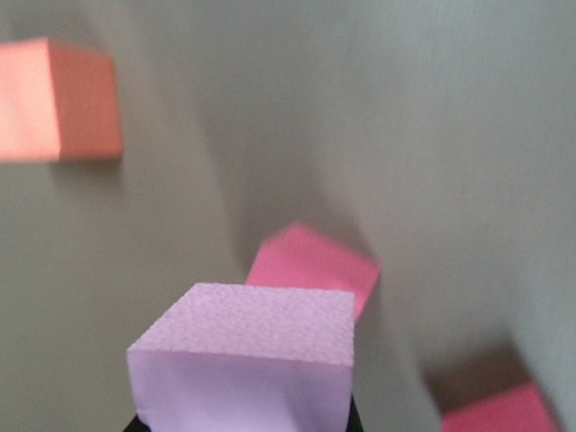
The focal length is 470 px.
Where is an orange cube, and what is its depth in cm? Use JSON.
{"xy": [49, 100], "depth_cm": 26.3}
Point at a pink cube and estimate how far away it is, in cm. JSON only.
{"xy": [249, 404], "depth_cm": 12.0}
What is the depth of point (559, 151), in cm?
24.2
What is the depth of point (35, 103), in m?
0.266
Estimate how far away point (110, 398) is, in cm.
38.0
